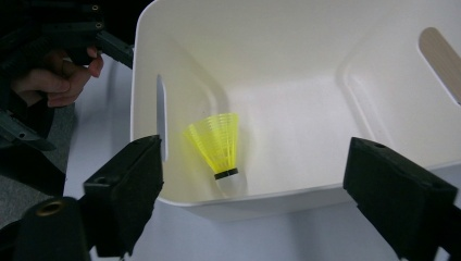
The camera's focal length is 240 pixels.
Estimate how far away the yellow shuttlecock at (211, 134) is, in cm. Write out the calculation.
Real size ~ 5.5 cm
Endpoints: (211, 115), (211, 169)
Apparent size = 169 - 115 = 54 px
Depth = focal length * real size / apparent size = 240 * 5.5 / 54 = 24.4 cm
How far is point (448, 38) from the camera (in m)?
0.20
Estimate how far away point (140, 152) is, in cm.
7.7
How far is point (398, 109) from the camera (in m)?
0.26
